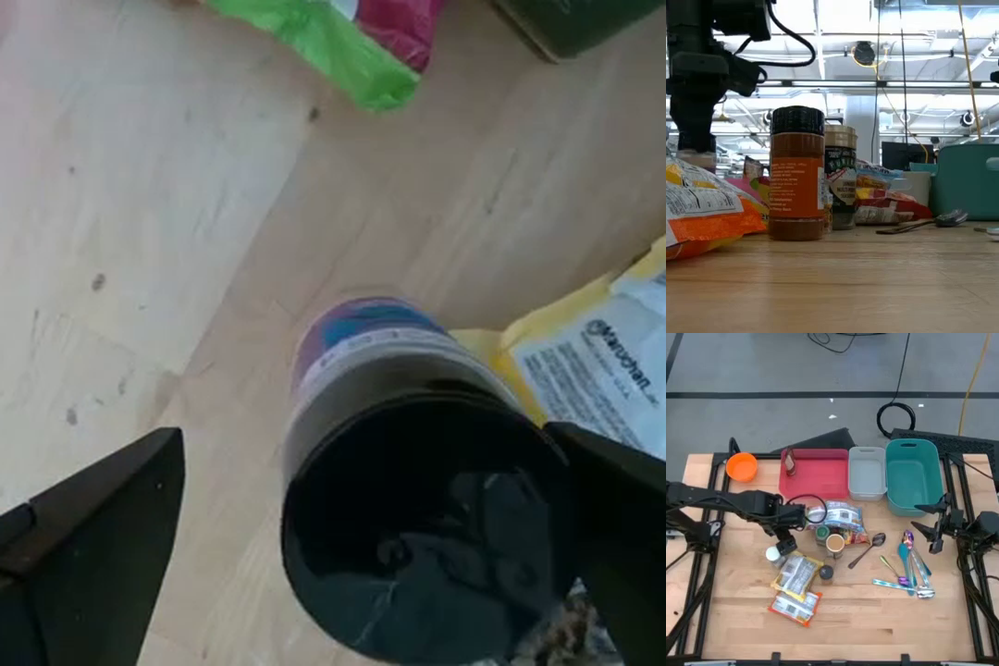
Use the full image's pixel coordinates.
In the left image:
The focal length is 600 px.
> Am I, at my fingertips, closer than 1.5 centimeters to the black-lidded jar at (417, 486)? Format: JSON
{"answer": false}
